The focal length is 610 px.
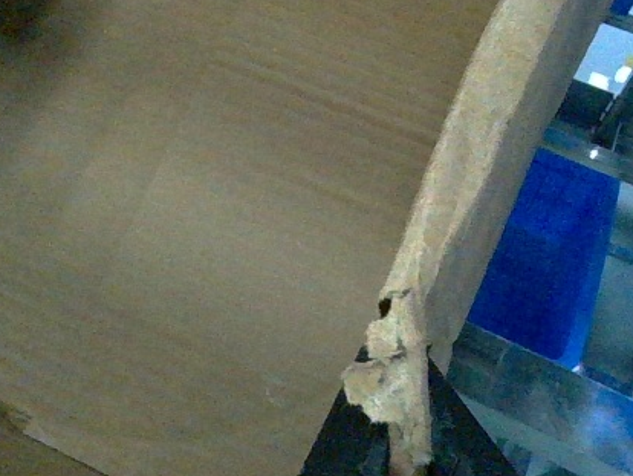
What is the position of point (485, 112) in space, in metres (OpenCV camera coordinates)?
(0.024, -0.018, 0.086)

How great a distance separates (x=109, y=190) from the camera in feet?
0.967

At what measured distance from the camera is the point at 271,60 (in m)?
0.305

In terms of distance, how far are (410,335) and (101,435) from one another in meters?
0.219

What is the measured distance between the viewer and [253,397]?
26.1 centimetres

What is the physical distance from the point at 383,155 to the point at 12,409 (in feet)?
0.649

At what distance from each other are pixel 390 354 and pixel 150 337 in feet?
0.685

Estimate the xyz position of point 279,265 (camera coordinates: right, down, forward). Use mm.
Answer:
(-17, 12, 275)

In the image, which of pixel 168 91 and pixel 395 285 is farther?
pixel 168 91

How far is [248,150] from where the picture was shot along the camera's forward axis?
0.292 meters

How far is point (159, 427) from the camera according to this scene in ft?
0.857

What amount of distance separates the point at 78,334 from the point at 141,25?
0.530 feet

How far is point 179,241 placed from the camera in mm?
283

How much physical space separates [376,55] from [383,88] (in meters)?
0.018

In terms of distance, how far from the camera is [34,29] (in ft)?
1.077

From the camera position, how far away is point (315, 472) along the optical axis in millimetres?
71

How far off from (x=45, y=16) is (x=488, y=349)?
0.966ft

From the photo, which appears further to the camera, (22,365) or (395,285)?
(22,365)

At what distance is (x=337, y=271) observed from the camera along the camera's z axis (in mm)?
272

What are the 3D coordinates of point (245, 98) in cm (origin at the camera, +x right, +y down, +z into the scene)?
(-3.5, -6.8, 30.0)

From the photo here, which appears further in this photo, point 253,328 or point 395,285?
point 253,328
